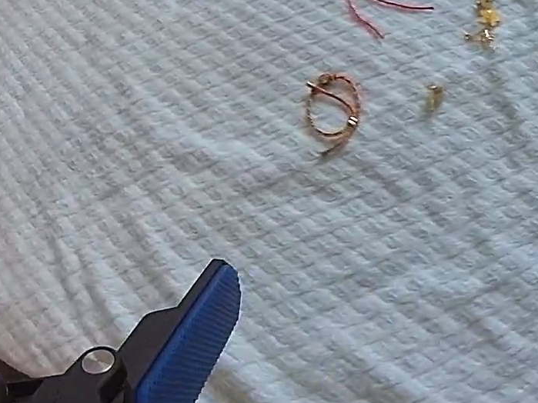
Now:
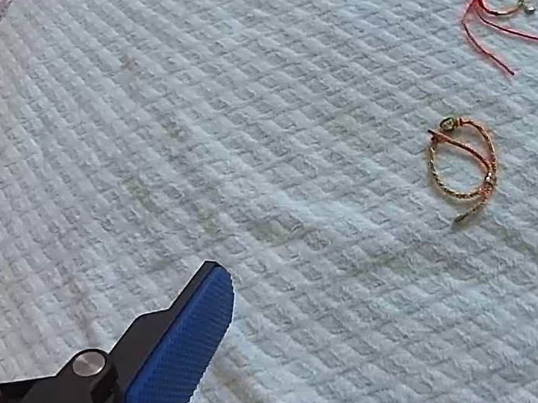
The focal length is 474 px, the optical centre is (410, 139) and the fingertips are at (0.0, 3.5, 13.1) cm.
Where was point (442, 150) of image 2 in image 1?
[318, 99]
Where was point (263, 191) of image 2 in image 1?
[184, 133]
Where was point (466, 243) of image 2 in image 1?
[330, 172]
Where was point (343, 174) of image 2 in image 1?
[243, 119]
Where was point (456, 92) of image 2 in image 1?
[335, 54]
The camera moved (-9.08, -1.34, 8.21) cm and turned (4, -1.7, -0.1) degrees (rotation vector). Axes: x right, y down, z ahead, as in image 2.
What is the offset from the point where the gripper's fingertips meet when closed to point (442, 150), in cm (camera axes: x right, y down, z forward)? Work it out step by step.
In image 1: (318, 99)
Lens distortion: small
With the camera's turn undone = (318, 99) rotated by (-4, 1.7, 0.1) degrees = (333, 132)
Shift in x = 333 - 442 = -109 px
Pixels from centre = 333 - 410 = -77 px
Depth = (focal length × move right - pixels from centre × move ahead) / shift = (474 × (-9.08) - (-77) × 8.21) / (-109) = (-4303.92 - (-632.17)) / (-109) = -3671.75 / (-109) = 33.7 cm
Right of the camera = (x - centre x) × depth / focal length = (442 - 410) × 33.7 / 474 = 2.3 cm
Down from the camera = (y - centre y) × depth / focal length = (150 - 139) × 33.7 / 474 = 0.8 cm
From the fingertips = (right, down, depth) - fingertips = (2.3, 0.8, 33.7) - (0.0, 3.5, 13.1) = (2.3, -2.7, 20.6) cm
Between the fingers? no
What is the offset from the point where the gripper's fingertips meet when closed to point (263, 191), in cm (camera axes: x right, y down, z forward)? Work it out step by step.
In image 1: (184, 133)
Lens distortion: too large to triangulate
Depth ≈ 31.6 cm
Right of the camera ≈ -10.2 cm
Down from the camera ≈ 3.6 cm
From the fingertips = (right, down, depth) - fingertips = (-10.2, 3.6, 31.6) - (0.0, 3.5, 13.1) = (-10.2, 0.1, 18.5) cm
Between the fingers? no
